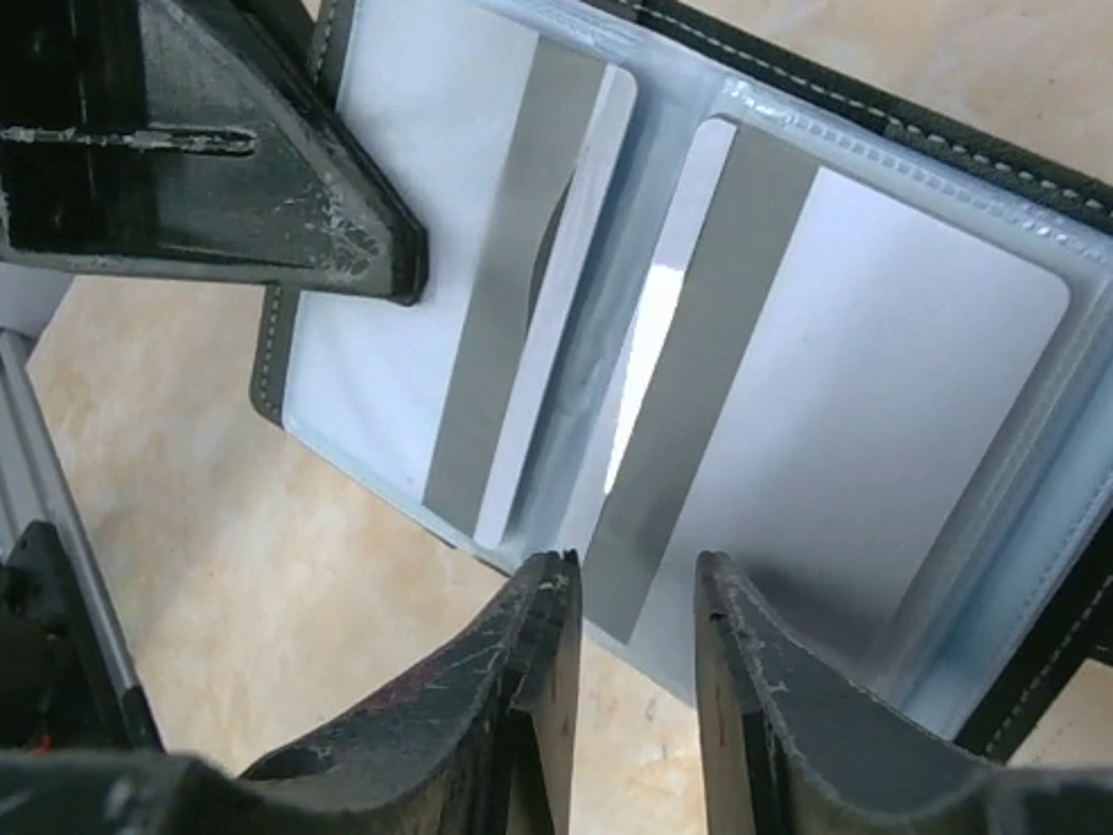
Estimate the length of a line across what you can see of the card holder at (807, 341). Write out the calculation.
Actual size: about 9.5 cm
Edges: (603, 631), (840, 77)
Size in pixels = sqrt((840 - 603)^2 + (631 - 77)^2) = 603 px
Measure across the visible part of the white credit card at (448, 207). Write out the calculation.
Actual size: about 8.7 cm
Edges: (364, 477), (508, 18)
Size in pixels = sqrt((508 - 364)^2 + (477 - 18)^2) = 481 px
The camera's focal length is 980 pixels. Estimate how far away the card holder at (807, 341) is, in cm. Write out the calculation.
Depth = focal length * actual size / size in pixels = 980 * 9.5 / 603 = 15.4 cm
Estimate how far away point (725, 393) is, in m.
0.149
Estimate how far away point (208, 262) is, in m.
0.174
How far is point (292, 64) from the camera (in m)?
0.170
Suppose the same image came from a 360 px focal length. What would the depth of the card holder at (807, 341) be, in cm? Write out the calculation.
Depth = focal length * actual size / size in pixels = 360 * 9.5 / 603 = 5.7 cm
